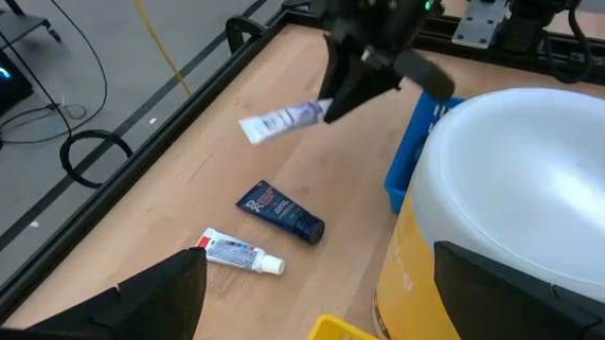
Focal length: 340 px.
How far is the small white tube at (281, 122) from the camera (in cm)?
35.6
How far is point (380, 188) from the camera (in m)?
0.39
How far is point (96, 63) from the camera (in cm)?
218.9
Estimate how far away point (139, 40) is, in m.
2.29
